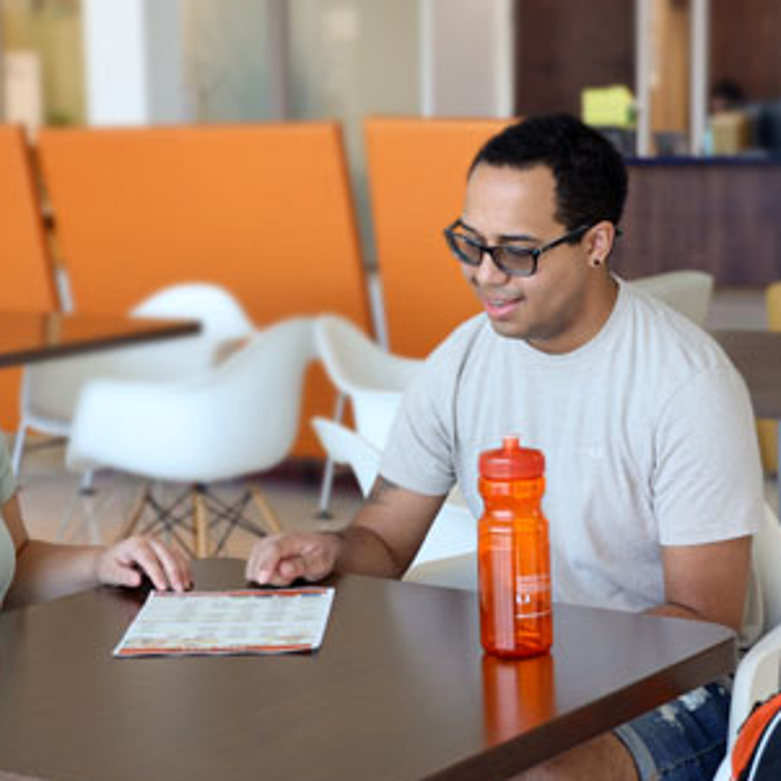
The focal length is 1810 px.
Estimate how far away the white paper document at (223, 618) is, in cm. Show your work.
Opposite edges: (127, 626), (329, 621)
Actual size ≈ 22.6 cm
Apparent size = sqrt((329 - 127)^2 + (626 - 621)^2) = 202 px
Depth = focal length * actual size / apparent size = 1810 * 22.6 / 202 = 202.5 cm
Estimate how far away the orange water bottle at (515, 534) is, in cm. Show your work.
Opposite edges: (509, 436), (517, 659)
Actual size ≈ 22.2 cm
Apparent size = sqrt((517 - 509)^2 + (659 - 436)^2) = 223 px
Depth = focal length * actual size / apparent size = 1810 * 22.2 / 223 = 180.2 cm
